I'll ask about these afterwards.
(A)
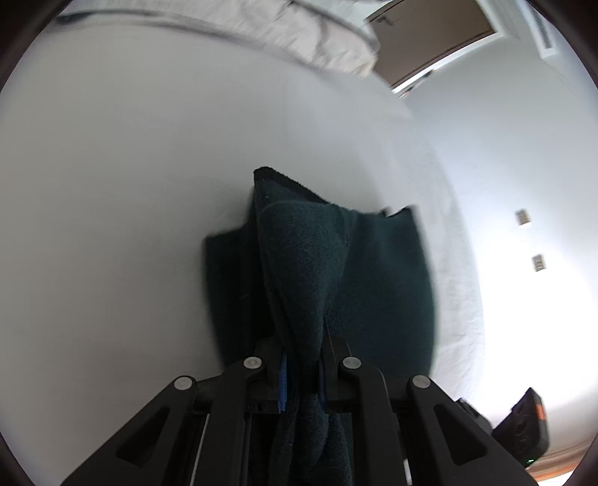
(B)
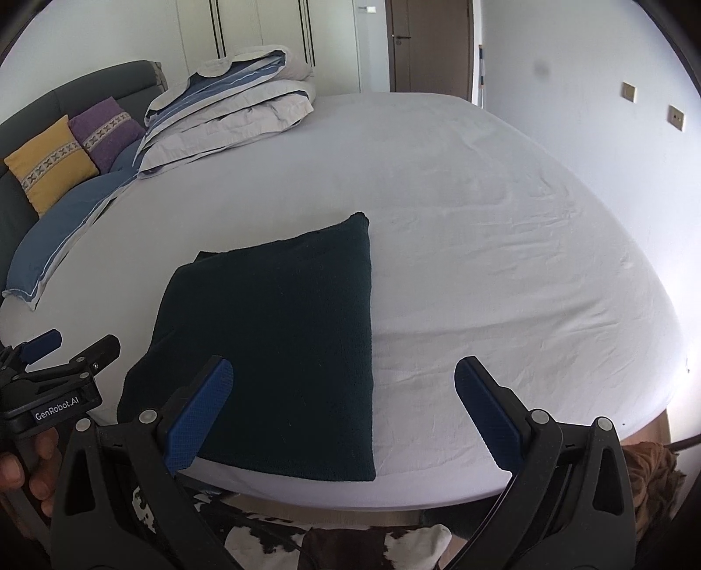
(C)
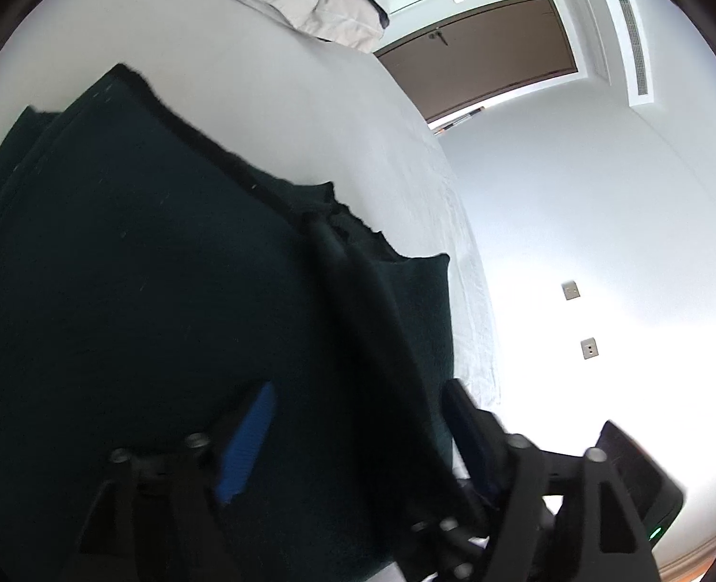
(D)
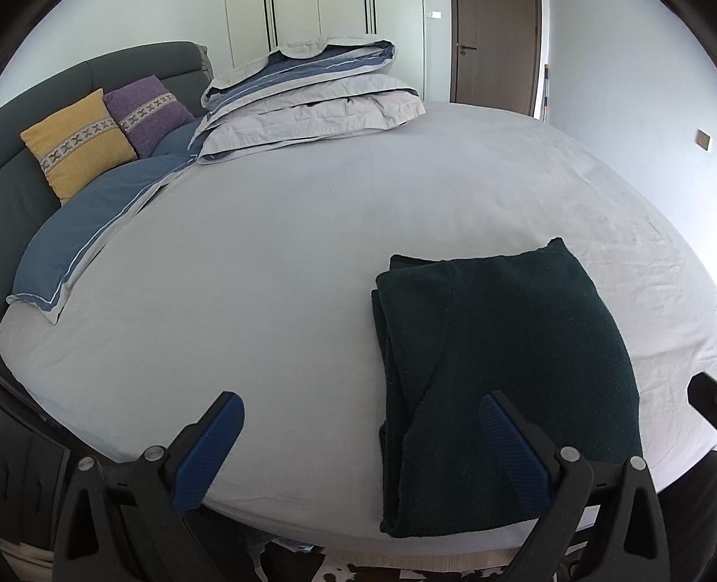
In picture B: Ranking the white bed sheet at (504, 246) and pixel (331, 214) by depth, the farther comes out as pixel (331, 214).
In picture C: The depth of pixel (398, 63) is 176.3 centimetres.
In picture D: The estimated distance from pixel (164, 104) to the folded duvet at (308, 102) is 69.0 centimetres.
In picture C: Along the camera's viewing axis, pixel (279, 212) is 15.8 centimetres out.
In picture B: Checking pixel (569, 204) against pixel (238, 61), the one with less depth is pixel (569, 204).
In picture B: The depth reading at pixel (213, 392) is 9.1 centimetres.
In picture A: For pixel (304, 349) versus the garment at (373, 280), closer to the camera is pixel (304, 349).
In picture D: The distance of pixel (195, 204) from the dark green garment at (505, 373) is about 54.5 centimetres.
